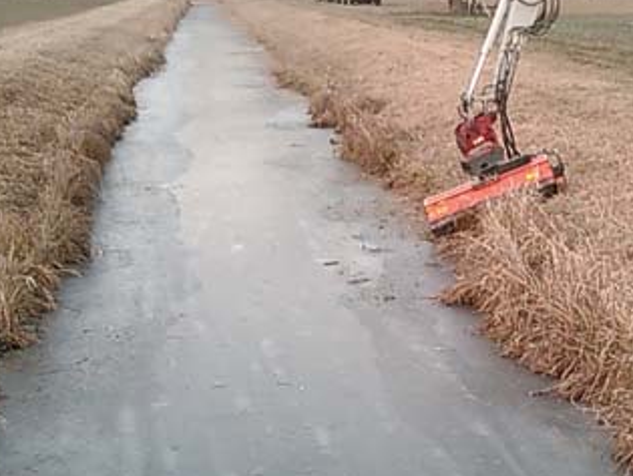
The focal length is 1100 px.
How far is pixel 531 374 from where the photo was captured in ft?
24.6

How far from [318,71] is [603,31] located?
15588mm

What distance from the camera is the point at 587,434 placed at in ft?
21.3

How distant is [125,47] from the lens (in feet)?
109

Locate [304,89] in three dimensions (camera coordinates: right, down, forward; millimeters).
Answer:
(-258, -3277, 24356)

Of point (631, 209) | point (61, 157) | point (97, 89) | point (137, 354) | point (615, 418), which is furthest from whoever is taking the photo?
point (97, 89)

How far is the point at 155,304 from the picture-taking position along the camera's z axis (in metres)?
9.32

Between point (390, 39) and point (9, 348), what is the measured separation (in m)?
22.7

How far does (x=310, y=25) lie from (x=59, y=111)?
2400cm

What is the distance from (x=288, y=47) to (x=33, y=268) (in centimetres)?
2626

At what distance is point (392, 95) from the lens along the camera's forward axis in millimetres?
18678

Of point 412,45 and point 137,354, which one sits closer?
point 137,354

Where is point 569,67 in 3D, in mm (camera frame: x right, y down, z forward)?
(5338, -3609, 22869)

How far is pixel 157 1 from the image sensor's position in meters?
78.7

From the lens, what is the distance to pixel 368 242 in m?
11.2

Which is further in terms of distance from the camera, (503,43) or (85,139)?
(85,139)

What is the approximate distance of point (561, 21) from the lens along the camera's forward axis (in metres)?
44.9

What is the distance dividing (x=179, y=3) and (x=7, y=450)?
72880mm

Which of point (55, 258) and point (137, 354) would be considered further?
point (55, 258)

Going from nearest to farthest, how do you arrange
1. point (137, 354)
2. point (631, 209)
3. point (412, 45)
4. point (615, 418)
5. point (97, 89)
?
1. point (615, 418)
2. point (137, 354)
3. point (631, 209)
4. point (97, 89)
5. point (412, 45)

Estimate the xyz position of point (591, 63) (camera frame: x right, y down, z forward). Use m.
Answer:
(6.29, -4.00, 24.72)

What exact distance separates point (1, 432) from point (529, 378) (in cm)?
339

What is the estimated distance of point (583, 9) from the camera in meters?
56.0
